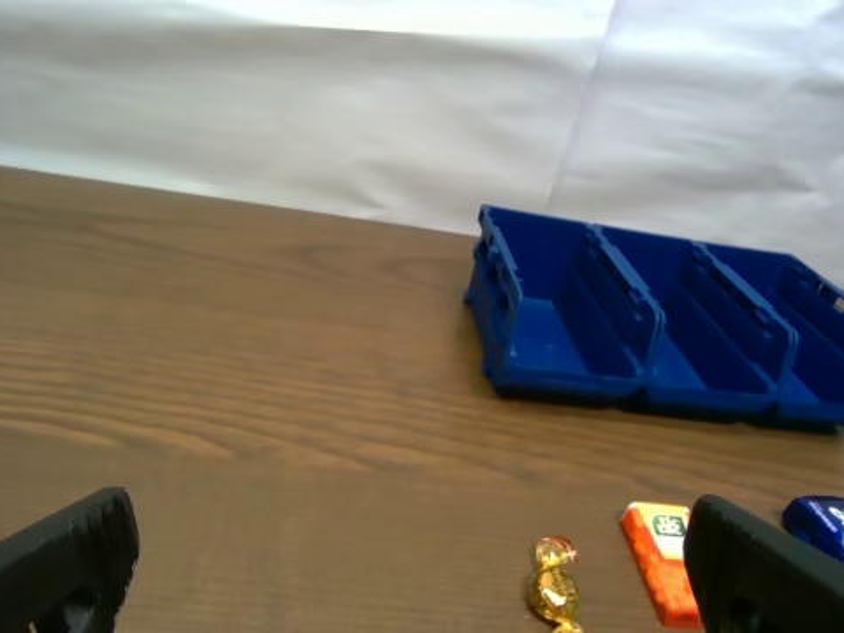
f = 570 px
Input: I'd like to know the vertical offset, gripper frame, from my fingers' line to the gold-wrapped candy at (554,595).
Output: 155 millimetres down
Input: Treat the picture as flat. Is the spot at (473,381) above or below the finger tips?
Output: above
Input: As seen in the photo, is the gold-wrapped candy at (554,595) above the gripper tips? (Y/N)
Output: N
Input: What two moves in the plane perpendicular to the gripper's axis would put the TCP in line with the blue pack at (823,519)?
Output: 227 millimetres right and 168 millimetres down
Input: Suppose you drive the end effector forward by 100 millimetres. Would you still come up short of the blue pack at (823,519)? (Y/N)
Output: Y
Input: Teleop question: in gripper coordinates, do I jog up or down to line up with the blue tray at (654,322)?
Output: down
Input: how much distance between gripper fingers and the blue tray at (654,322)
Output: about 321 millimetres
